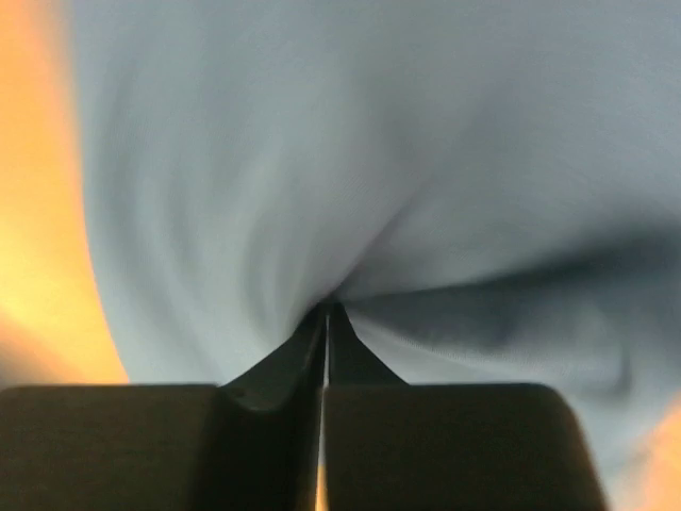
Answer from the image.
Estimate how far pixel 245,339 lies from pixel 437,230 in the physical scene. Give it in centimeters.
roughly 9.0 cm

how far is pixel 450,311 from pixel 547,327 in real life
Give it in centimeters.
roughly 3.1 cm

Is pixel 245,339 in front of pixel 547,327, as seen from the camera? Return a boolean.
false

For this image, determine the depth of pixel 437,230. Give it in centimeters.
roughly 12.7 cm

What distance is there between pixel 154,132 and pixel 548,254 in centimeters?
roughly 12.2 cm

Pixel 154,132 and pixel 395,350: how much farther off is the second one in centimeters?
roughly 2.9 cm

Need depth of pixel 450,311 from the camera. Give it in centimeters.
roughly 14.2 cm

